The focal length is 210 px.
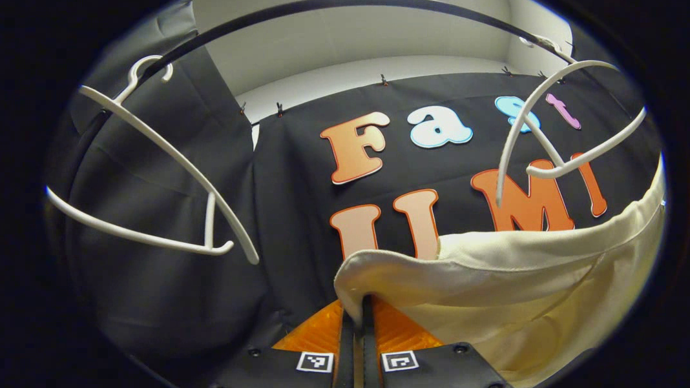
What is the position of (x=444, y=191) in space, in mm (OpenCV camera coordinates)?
(306, -11, 587)

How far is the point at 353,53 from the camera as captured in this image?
140.6 centimetres

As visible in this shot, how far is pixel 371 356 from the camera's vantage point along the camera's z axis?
62 millimetres

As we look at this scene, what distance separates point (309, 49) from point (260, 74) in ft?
1.615

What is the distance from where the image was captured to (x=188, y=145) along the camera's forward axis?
520mm

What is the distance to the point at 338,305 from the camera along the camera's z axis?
11.5cm

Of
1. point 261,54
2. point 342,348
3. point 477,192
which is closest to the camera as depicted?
point 342,348

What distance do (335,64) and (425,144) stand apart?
1.426 m

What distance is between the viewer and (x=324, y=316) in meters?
0.101

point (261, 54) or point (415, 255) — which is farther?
point (261, 54)

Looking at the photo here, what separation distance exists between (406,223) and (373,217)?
0.104m

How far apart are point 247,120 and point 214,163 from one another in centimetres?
45.5

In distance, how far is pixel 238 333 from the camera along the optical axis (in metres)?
0.399

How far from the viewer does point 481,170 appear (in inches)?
22.54

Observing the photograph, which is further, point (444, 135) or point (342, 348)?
point (444, 135)

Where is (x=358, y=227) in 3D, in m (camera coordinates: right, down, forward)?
(0.042, 0.115, 0.616)

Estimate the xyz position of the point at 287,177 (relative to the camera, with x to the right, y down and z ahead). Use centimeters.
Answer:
(-22.9, -7.6, 79.1)

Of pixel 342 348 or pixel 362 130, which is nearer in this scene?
pixel 342 348

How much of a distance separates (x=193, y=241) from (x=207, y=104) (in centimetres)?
53.7

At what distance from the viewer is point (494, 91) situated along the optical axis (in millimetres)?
634

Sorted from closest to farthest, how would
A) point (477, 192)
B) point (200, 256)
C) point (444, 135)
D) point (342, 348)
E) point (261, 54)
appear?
1. point (342, 348)
2. point (200, 256)
3. point (477, 192)
4. point (444, 135)
5. point (261, 54)

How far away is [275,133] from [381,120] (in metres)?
0.518

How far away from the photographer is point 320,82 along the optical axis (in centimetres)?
136.3
